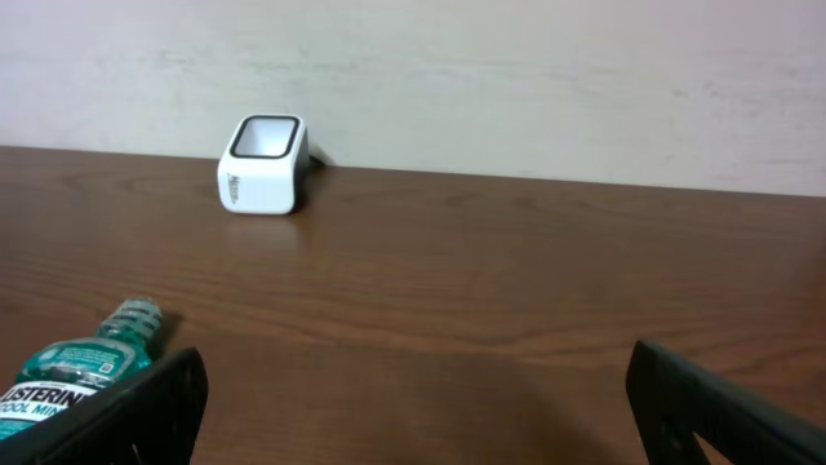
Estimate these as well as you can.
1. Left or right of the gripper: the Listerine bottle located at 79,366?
left
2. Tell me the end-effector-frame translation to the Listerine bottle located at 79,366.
7.6in to the left, 4.0in down, 4.5in forward
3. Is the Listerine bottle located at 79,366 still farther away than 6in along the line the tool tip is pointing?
no
